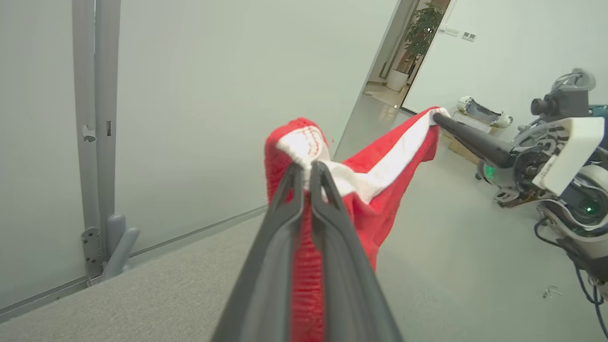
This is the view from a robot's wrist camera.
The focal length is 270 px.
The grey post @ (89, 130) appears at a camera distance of 51.4 centimeters.
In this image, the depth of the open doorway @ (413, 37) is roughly 443.6 centimeters.
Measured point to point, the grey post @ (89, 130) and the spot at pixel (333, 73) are 78.4 centimeters apart.
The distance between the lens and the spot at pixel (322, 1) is 77.9 centimeters.
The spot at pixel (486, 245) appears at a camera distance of 169.3 centimeters.
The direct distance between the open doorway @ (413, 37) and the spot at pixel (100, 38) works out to 498.3 centimeters.
